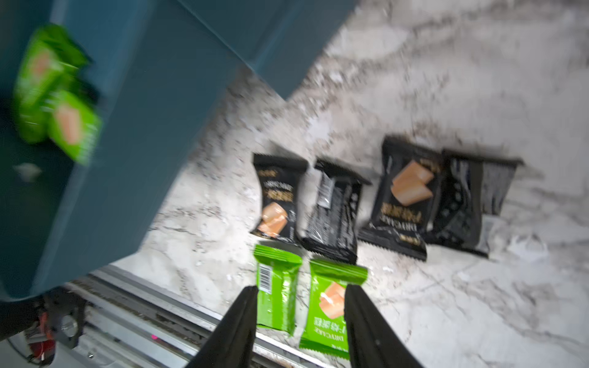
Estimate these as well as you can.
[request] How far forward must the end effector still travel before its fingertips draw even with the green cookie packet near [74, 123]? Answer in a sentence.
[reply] The fingertips would draw even with the green cookie packet near [74, 123] after a forward move of 9.7 centimetres.
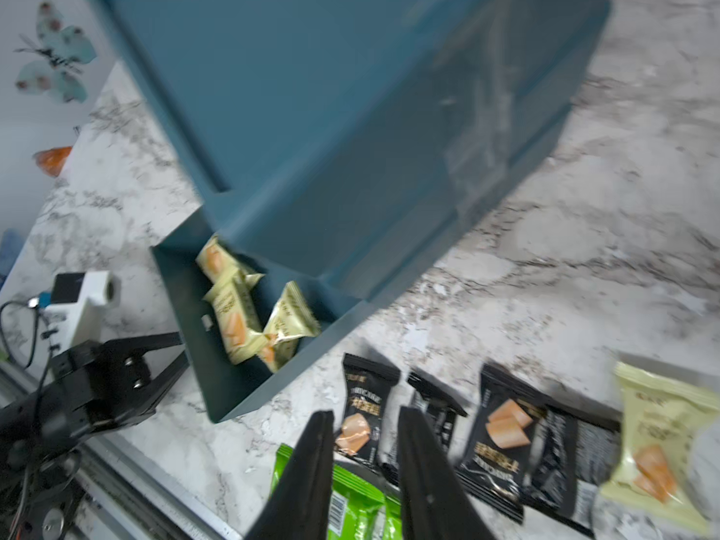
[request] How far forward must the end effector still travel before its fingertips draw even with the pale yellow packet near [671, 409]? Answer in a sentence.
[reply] The fingertips would draw even with the pale yellow packet near [671, 409] after a forward move of 8.7 centimetres.
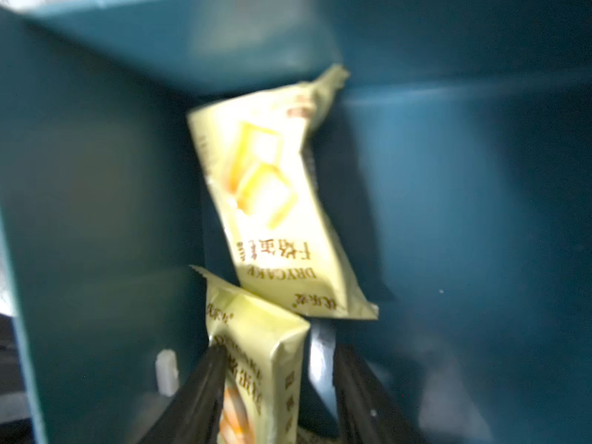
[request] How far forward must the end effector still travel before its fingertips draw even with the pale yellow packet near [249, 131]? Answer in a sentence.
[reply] The fingertips would draw even with the pale yellow packet near [249, 131] after a forward move of 2.2 centimetres.
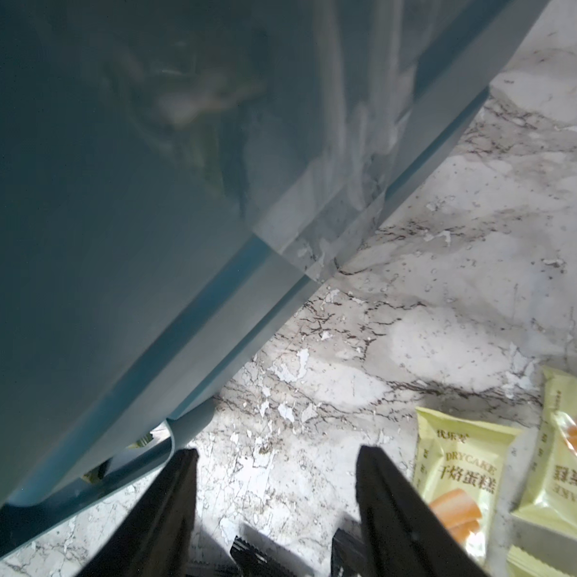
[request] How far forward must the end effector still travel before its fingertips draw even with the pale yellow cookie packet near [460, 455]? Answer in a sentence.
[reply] The fingertips would draw even with the pale yellow cookie packet near [460, 455] after a forward move of 5.9 centimetres.
